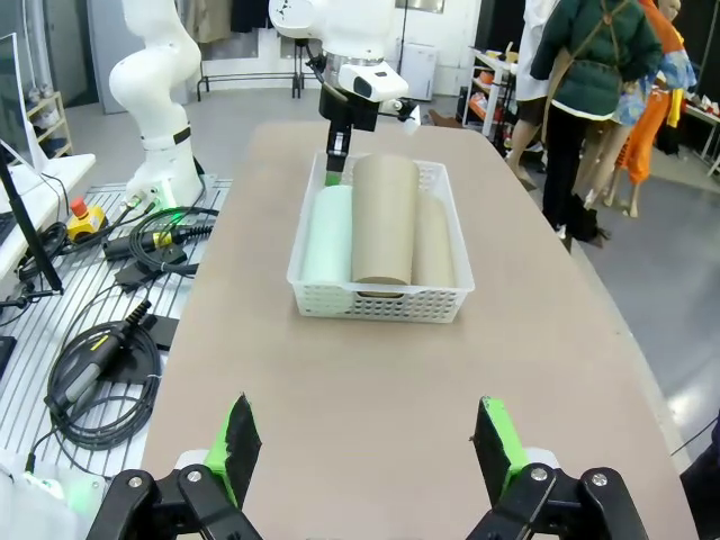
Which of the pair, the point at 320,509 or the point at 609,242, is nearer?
the point at 320,509

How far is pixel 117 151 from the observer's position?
8.825 feet

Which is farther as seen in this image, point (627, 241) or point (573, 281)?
point (627, 241)

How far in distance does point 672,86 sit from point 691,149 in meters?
3.58

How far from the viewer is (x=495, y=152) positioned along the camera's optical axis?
909 millimetres

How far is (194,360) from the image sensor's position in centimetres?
43.7

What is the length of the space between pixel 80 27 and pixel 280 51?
8.745 ft

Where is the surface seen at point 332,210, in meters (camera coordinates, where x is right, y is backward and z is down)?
(-0.038, -0.503, -0.093)

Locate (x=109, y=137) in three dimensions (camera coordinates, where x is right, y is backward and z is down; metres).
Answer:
(-2.201, -2.905, -1.287)

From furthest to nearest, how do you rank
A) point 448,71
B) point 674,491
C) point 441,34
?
point 448,71
point 441,34
point 674,491

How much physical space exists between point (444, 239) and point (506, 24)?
13.073 ft

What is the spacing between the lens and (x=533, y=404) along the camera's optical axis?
42.2cm

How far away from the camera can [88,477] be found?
429mm

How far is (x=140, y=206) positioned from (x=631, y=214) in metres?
2.90

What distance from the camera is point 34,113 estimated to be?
2159 mm

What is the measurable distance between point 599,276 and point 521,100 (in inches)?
42.54

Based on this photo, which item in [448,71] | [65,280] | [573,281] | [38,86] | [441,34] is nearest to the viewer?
[573,281]

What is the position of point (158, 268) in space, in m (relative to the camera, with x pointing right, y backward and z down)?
(-0.395, -0.720, -0.033)

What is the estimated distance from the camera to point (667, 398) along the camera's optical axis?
1.36 metres

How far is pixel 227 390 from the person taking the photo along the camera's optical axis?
41.4 centimetres

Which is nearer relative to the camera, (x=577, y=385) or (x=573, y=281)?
(x=577, y=385)

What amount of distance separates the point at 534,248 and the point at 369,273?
355 millimetres

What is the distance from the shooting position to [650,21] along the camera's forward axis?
1.25 metres
